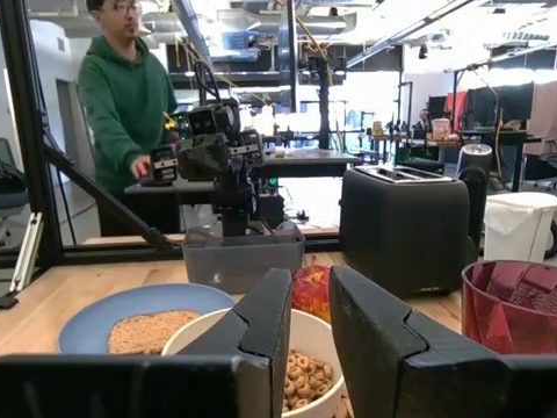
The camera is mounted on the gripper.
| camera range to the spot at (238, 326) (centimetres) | 7 |
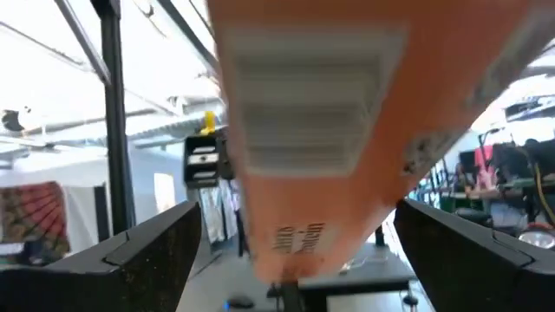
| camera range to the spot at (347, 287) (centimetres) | 106 |
